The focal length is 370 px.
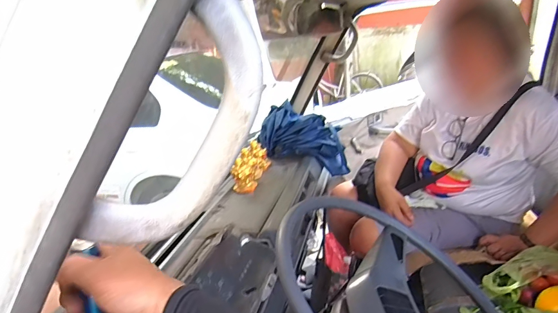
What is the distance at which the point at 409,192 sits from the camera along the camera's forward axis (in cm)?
122.9

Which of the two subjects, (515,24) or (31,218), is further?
(515,24)

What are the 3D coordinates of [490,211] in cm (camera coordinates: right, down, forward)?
(67.4, 17.7, 113.8)

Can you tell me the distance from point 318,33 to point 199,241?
0.926 meters

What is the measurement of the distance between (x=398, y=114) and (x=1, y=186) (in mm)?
2122

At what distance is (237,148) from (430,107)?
1134 mm

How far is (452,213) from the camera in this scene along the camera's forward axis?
1165 millimetres

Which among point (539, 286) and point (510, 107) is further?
point (510, 107)

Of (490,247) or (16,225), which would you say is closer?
(16,225)

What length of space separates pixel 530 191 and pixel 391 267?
3.269ft

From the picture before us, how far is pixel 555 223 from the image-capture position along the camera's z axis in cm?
107.3

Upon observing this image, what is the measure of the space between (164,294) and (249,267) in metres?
0.360

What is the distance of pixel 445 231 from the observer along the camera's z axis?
1.169 meters

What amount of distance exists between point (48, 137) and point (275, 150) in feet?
3.411

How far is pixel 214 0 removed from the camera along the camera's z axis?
0.195 m

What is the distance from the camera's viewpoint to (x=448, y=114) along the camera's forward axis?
1.127 meters

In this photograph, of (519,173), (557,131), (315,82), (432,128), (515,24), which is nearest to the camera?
(515,24)

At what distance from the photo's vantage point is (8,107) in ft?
0.535

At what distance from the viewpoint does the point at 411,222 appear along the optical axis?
43.58 inches

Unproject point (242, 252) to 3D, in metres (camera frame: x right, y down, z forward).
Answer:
(-0.071, 0.192, 0.721)

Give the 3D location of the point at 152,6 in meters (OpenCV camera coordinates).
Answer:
(-0.062, -0.074, 0.183)

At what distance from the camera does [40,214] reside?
0.656ft

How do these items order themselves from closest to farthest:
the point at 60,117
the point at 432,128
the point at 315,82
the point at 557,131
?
the point at 60,117, the point at 557,131, the point at 432,128, the point at 315,82
